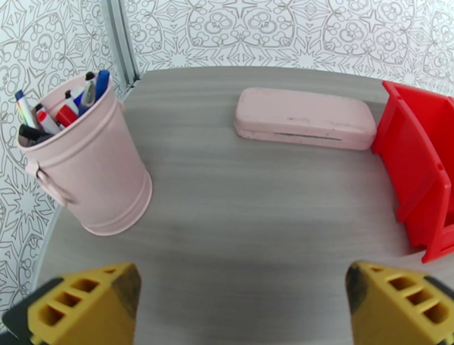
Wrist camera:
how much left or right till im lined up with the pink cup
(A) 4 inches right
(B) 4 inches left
(B)
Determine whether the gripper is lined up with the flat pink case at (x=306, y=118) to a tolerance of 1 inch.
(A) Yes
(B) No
(B)
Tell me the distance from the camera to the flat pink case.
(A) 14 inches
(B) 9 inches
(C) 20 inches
(B)
